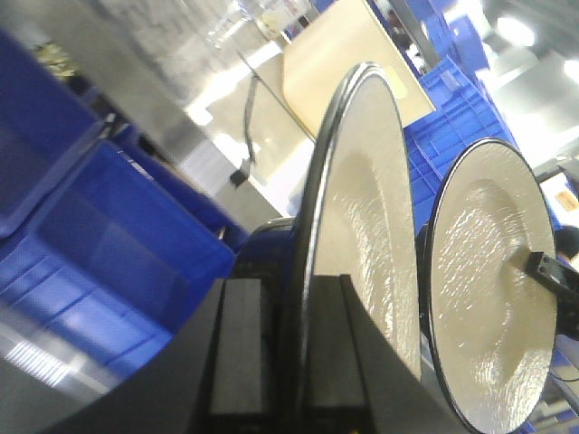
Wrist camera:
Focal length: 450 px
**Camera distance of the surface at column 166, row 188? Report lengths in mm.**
Looks like 1004mm.

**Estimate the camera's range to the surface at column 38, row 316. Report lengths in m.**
The camera is 0.730m from the surface at column 38, row 316.

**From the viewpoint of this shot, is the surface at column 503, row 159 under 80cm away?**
yes

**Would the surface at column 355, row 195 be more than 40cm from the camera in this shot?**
no

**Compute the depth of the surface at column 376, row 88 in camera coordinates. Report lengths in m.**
Estimated at 0.184m.

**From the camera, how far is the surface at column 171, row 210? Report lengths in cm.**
Close to 98.6cm.

